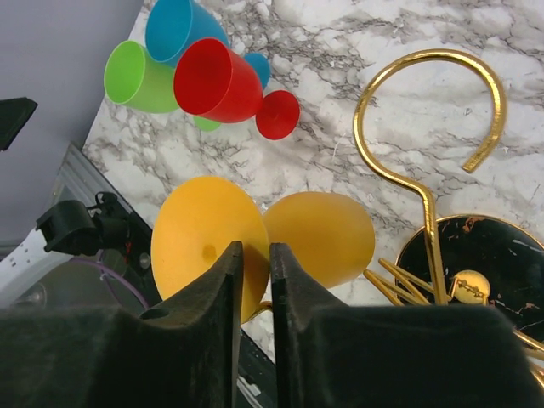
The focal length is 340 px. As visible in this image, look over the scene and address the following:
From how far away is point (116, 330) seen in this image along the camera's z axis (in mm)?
33

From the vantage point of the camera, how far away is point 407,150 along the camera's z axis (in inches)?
15.93

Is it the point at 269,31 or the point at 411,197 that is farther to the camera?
the point at 269,31

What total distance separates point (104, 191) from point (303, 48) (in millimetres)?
502

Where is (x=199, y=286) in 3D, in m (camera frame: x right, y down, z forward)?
(-0.021, 0.022, 0.093)

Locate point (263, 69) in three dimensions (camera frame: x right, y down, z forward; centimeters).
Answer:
(-1.5, -20.9, 51.1)

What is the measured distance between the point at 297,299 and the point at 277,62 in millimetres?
485

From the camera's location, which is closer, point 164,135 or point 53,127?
point 164,135

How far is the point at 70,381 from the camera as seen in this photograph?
0.098ft

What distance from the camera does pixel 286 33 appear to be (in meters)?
0.499

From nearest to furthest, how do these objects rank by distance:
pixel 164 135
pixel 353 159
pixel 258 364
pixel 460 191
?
pixel 460 191, pixel 353 159, pixel 258 364, pixel 164 135

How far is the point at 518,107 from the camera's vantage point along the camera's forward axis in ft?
1.150

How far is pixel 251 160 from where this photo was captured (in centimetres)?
52.1

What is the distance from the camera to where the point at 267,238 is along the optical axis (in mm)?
141

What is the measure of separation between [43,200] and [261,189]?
24.68 inches

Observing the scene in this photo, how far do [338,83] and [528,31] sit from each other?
0.685 feet

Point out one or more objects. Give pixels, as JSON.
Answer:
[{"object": "bowl", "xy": [327, 238]}]

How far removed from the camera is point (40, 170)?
0.769 m
